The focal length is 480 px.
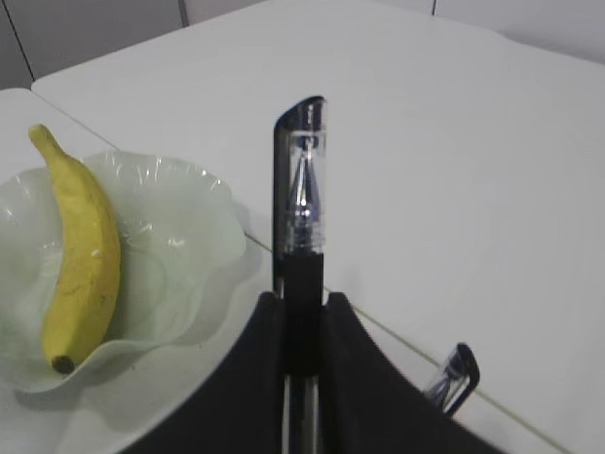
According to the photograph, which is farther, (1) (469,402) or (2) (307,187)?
(1) (469,402)

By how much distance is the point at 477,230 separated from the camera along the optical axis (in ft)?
1.394

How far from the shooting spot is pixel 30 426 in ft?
0.987

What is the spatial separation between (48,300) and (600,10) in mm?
772

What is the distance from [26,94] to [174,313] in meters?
0.460

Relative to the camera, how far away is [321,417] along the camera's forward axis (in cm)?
10.6

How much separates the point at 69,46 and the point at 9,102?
73.6cm

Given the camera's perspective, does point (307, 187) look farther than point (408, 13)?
No

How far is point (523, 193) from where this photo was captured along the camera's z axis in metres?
0.462

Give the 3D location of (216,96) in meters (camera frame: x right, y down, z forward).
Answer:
(-0.113, -0.172, 0.626)

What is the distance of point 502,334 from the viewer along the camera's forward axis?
34.4 centimetres

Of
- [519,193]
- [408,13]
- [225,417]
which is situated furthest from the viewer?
[408,13]

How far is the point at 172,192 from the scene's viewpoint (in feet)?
1.349

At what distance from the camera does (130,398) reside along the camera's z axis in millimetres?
313

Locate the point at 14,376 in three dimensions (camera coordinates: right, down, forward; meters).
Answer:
(-0.160, 0.083, 0.272)

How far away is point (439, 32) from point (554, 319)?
581 millimetres

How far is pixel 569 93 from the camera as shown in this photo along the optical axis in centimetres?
61.4
